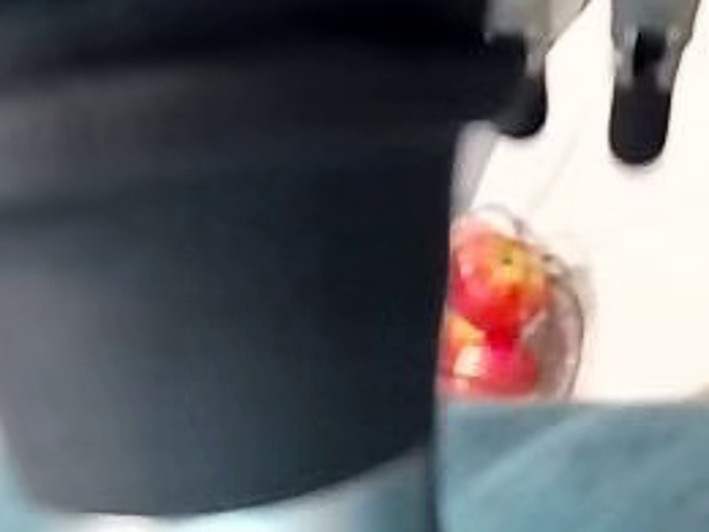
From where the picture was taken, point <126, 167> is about 5.5 cm away.
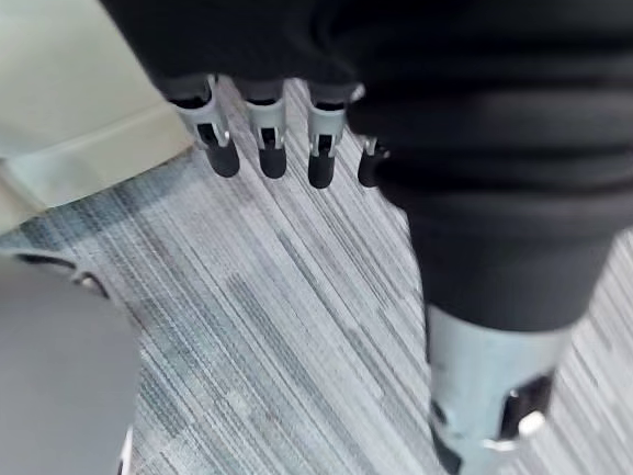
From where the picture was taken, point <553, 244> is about 6.4 cm away.
